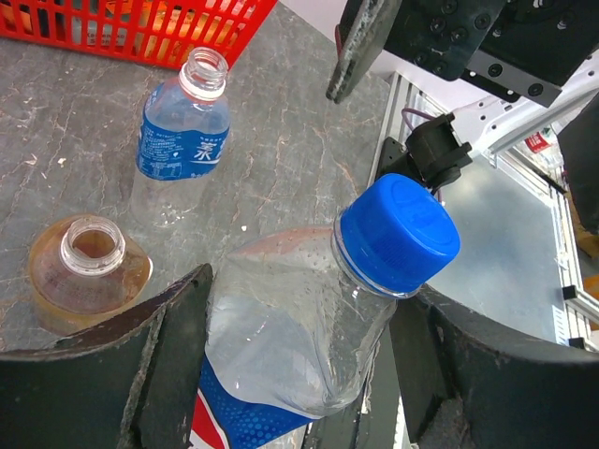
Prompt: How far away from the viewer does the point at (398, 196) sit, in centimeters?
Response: 10 centimeters

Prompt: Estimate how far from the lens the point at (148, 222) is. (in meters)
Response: 0.39 meters

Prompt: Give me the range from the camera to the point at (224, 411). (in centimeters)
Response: 13 centimeters

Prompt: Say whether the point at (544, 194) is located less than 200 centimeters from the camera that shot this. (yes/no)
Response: yes

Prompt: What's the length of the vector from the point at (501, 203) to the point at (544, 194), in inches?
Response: 9 inches

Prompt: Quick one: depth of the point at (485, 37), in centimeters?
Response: 17 centimeters

